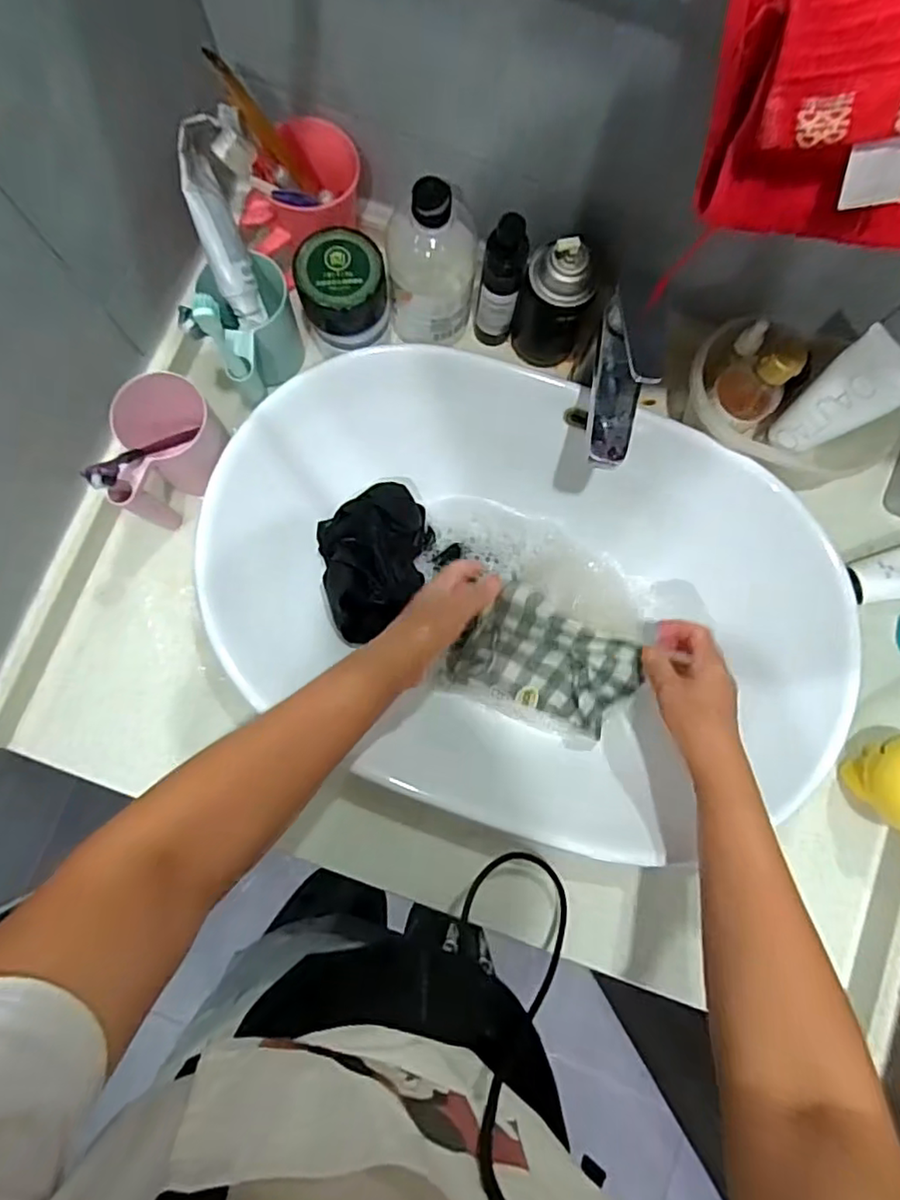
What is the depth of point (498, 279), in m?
0.525
